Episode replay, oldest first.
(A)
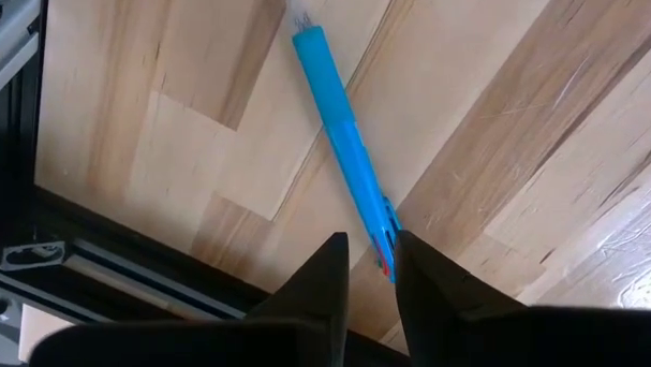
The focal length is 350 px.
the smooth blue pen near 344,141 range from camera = 15.2 cm
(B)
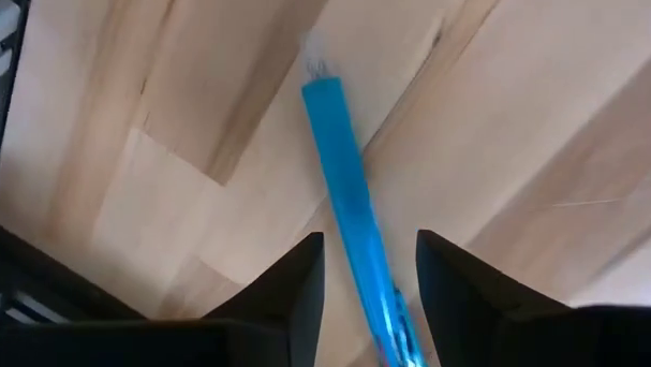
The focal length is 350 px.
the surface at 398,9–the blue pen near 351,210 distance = 6.6 cm
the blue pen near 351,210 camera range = 11.9 cm
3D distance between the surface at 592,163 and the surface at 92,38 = 18.0 cm
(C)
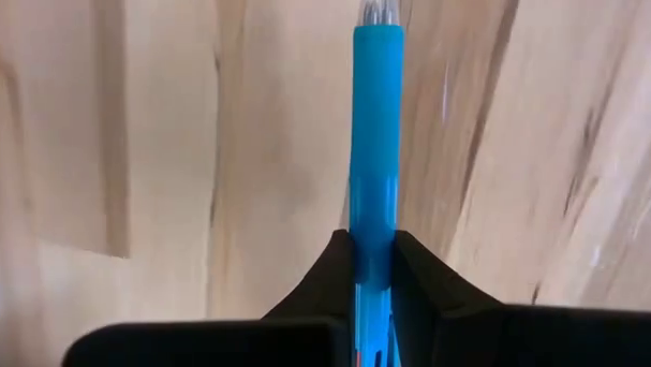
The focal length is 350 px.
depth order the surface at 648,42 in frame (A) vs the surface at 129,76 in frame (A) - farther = the surface at 129,76 in frame (A)
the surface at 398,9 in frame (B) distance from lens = 10.6 cm
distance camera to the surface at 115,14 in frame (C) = 12.5 cm
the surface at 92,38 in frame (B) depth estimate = 12.9 cm
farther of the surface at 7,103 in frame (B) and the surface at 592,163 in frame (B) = the surface at 7,103 in frame (B)
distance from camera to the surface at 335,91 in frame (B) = 11.1 cm
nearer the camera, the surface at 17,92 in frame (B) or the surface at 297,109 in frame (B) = the surface at 297,109 in frame (B)
